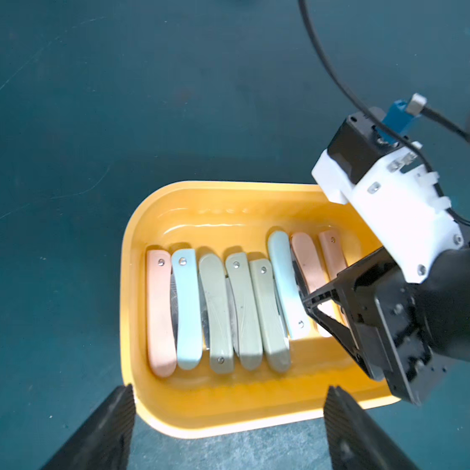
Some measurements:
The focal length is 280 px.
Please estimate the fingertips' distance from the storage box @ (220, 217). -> 18.0 cm
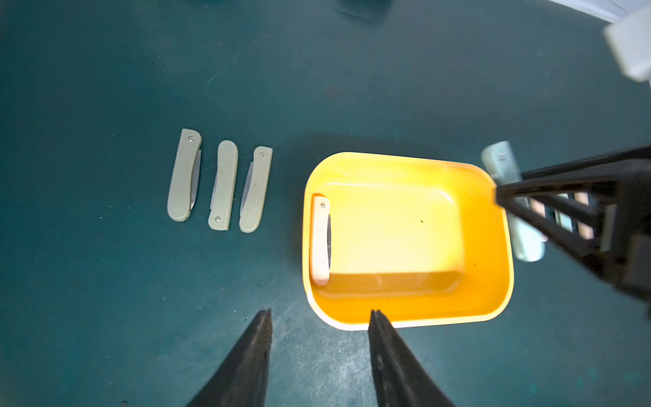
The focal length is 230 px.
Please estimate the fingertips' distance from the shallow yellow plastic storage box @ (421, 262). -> 24.4 cm
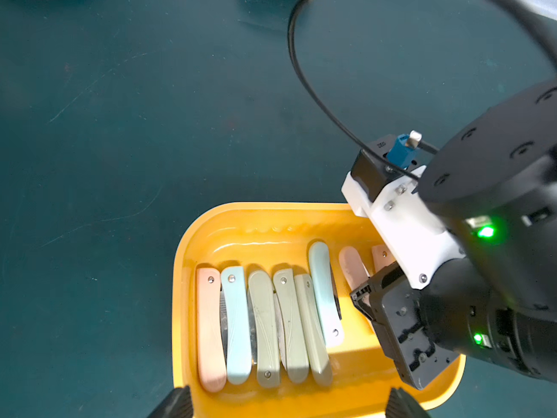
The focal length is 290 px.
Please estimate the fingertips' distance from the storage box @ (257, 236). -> 19.1 cm
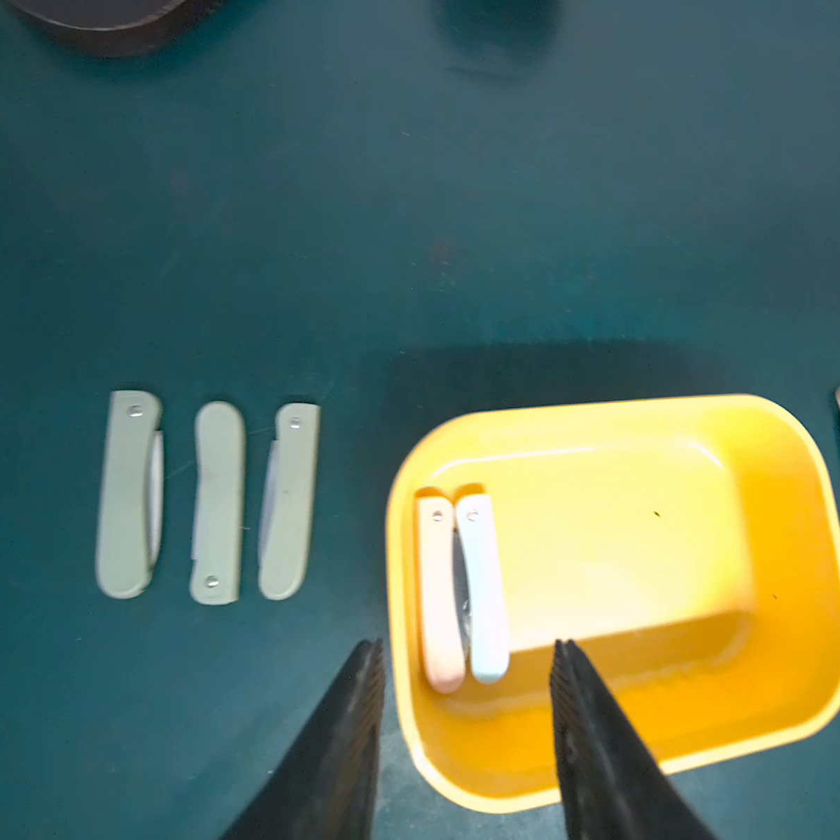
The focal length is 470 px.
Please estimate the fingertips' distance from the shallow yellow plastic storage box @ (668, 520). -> 23.9 cm
